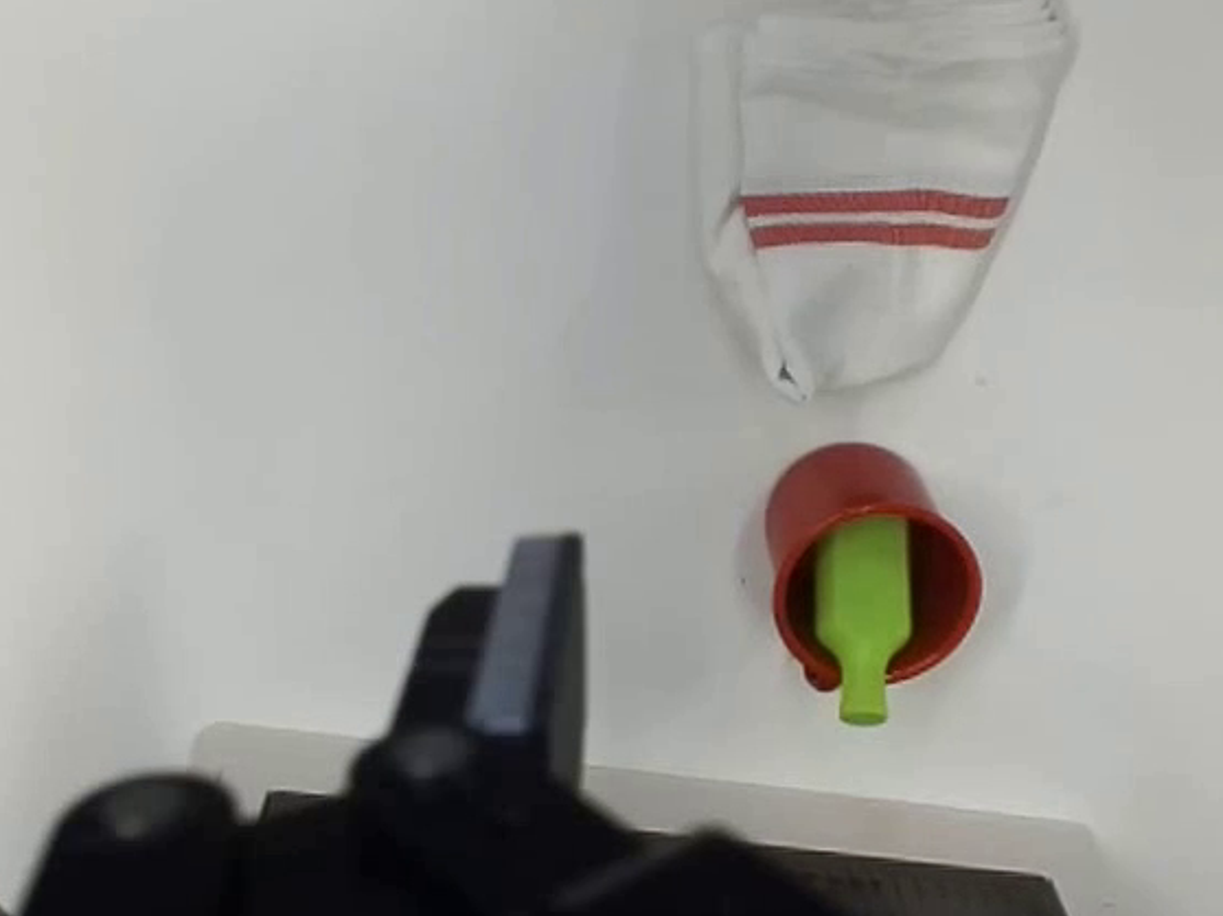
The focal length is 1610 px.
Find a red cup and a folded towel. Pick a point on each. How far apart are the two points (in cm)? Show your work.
Red cup: pixel (842, 487), depth: about 72.2 cm
Folded towel: pixel (875, 136), depth: about 68.1 cm
Gap across the image: about 15.1 cm
Depth gap = 72.2 - 68.1 = 4.1 cm
Straight-line distance = sqrt(gap across the image^2 + depth gap^2) = sqrt(15.1^2 + 4.1^2) = 15.6 cm
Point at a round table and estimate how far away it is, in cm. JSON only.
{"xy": [231, 288], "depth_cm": 71.9}
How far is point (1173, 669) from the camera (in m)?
0.823
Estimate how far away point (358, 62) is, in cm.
68.5
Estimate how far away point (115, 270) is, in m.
0.713
